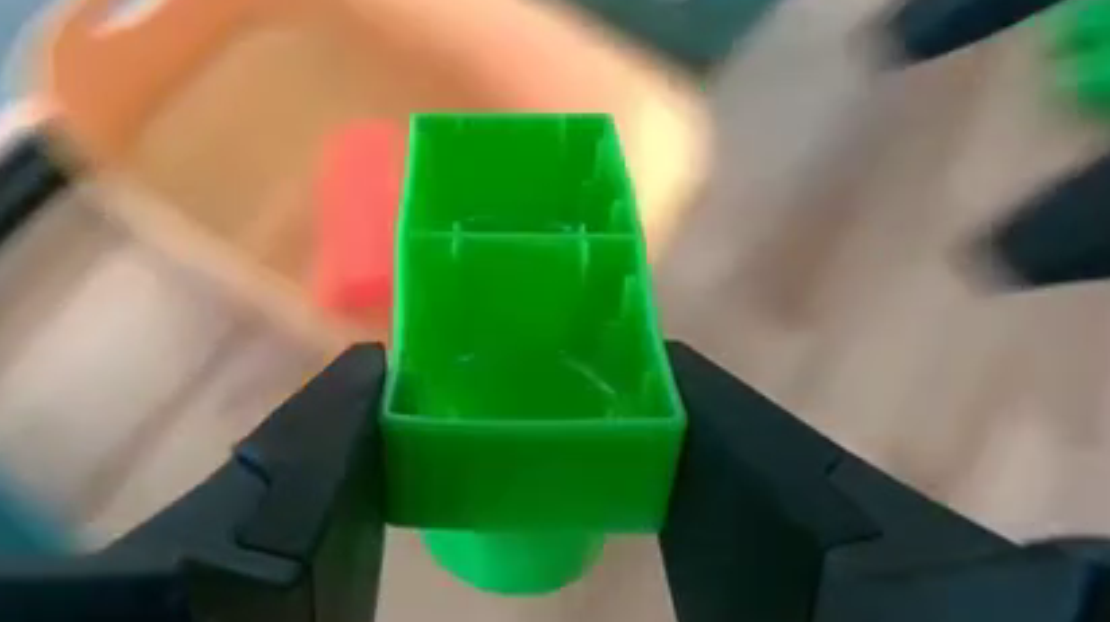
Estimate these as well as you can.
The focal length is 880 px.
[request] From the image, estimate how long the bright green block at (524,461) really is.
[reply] 6.0 centimeters
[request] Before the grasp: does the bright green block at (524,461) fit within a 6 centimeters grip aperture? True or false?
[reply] True
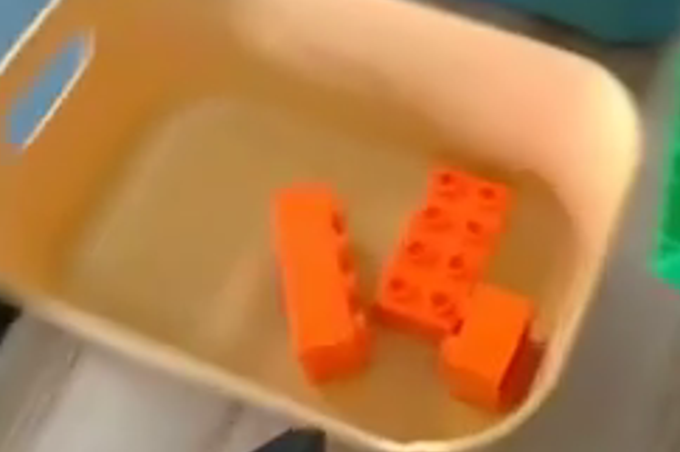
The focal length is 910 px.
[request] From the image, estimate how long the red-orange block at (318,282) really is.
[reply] 7.2 centimeters
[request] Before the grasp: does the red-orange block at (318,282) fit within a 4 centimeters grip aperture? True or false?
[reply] True
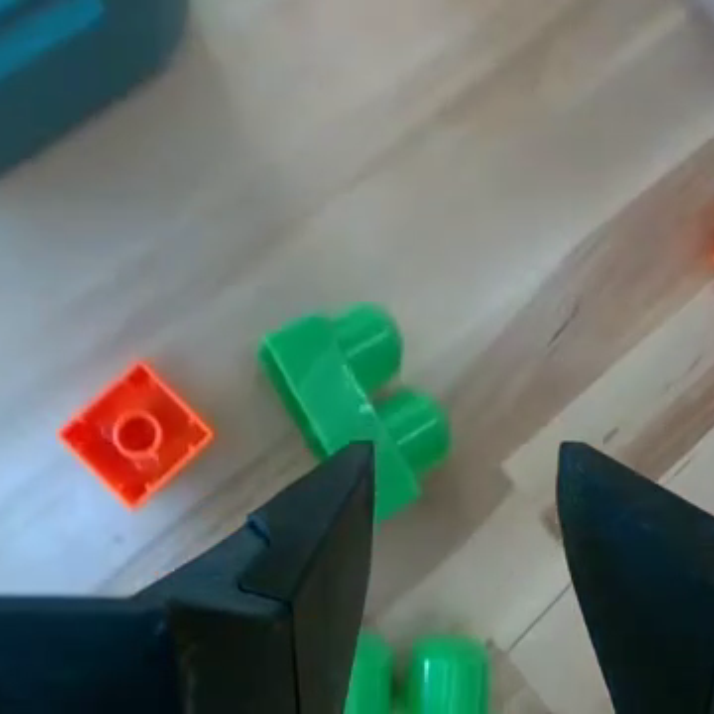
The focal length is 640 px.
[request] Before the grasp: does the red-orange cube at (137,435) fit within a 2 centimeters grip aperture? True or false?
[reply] False
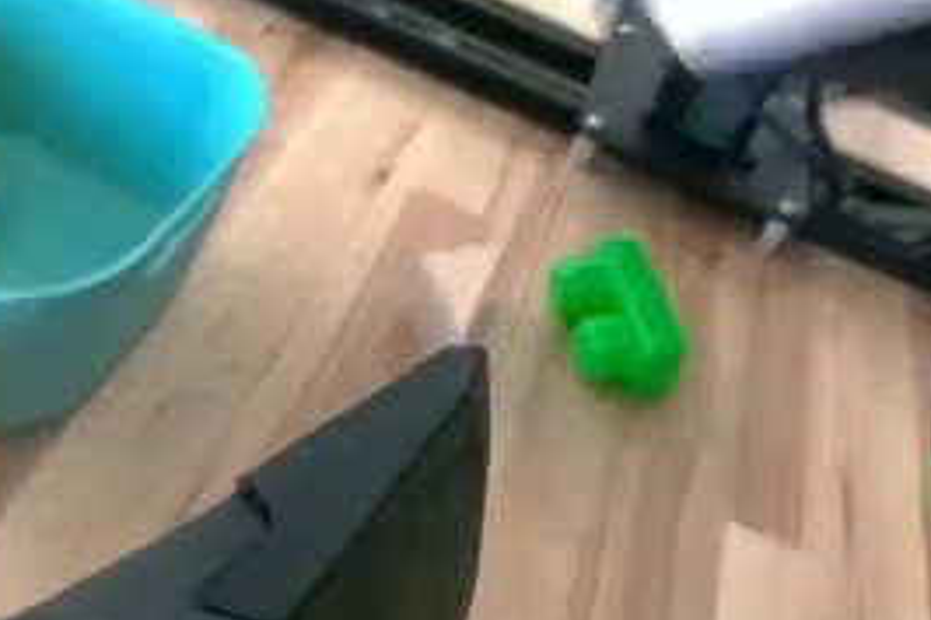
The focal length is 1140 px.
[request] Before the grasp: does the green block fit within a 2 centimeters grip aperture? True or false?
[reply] False
